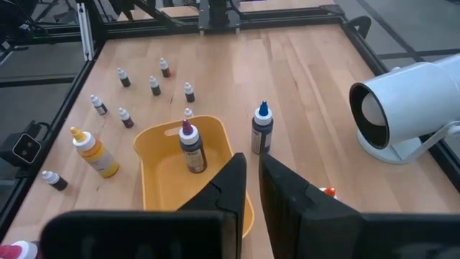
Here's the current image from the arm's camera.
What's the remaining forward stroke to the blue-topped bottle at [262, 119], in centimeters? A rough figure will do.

25 cm.

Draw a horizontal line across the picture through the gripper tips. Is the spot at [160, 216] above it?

No.

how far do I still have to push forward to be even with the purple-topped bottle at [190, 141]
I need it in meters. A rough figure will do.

0.22 m.

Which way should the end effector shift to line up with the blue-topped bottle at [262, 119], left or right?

Right.

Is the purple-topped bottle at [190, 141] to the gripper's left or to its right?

Left.

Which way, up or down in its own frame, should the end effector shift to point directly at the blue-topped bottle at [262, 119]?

Down.

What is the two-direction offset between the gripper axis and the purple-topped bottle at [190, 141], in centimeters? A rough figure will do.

7 cm left, then 8 cm down.

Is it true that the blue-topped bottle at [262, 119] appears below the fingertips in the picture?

No.

